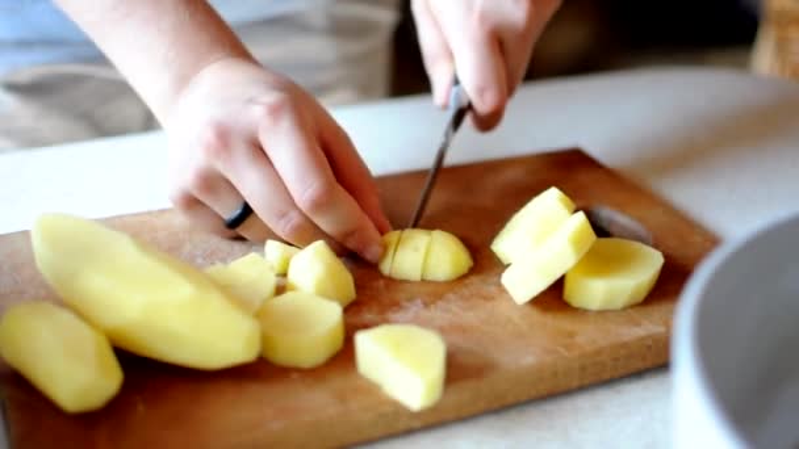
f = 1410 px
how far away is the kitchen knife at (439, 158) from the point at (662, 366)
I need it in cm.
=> 19.0
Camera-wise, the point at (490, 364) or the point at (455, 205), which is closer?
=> point at (490, 364)
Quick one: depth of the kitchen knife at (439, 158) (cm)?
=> 80.3
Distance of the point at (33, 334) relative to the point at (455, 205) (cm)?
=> 27.5
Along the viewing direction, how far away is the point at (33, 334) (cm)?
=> 64.1
